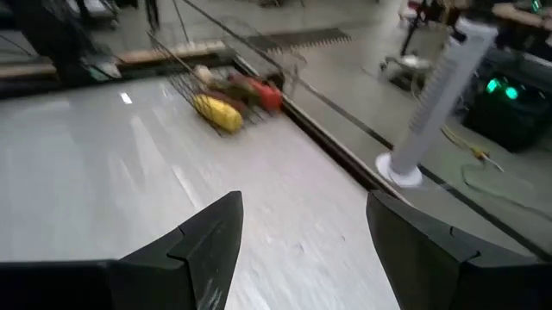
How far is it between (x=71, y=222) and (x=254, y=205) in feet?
0.805

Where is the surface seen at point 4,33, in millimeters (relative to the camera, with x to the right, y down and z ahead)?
(-755, -337, 764)

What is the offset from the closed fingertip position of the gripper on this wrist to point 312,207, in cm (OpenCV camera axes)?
(3.9, 6.1, 32.8)

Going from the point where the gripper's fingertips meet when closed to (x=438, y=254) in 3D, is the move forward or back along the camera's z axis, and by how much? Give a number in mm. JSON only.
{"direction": "back", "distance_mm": 44}

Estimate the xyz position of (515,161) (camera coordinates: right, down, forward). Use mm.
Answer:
(1721, 40, 2036)

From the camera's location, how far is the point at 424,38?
3.521m

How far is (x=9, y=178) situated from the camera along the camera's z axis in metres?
0.407

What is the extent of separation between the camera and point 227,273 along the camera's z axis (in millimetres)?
86

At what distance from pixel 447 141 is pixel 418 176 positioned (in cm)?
59.3

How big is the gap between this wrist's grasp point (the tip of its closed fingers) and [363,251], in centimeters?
32.0

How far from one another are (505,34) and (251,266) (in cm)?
282.9

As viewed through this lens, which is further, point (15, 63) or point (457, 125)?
point (457, 125)

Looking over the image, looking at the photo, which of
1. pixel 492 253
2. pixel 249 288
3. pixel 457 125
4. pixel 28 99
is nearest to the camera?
pixel 492 253

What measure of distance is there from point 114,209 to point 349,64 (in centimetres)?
301.8

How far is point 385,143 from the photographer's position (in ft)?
6.524

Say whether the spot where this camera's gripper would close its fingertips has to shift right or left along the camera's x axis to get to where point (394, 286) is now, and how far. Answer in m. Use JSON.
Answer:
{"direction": "right", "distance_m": 0.025}

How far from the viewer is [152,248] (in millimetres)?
64

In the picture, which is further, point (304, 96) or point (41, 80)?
point (304, 96)

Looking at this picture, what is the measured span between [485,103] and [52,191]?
2725mm

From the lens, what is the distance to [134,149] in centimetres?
48.6

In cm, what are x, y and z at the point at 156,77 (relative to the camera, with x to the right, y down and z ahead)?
(-30.4, -19.2, 68.5)

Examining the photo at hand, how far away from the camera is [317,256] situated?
1.232ft

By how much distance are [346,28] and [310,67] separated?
1.645m

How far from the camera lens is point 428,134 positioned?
155.9 centimetres

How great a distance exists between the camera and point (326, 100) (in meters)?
2.362

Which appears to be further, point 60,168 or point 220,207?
point 60,168

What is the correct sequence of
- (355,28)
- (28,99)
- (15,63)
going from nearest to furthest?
(28,99) → (15,63) → (355,28)
